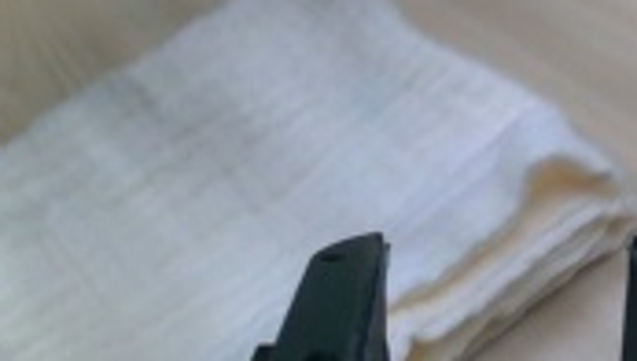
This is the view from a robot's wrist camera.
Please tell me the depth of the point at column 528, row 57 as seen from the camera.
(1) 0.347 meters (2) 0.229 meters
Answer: 2
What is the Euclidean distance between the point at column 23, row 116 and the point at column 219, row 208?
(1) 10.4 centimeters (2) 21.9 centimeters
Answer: 1
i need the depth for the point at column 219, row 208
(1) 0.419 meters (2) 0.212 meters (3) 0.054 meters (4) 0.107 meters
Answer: 2
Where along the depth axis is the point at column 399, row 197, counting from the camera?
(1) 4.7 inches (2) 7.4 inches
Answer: 2
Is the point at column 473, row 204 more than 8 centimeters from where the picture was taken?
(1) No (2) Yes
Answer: 2
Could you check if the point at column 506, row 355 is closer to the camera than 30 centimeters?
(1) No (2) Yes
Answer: 2
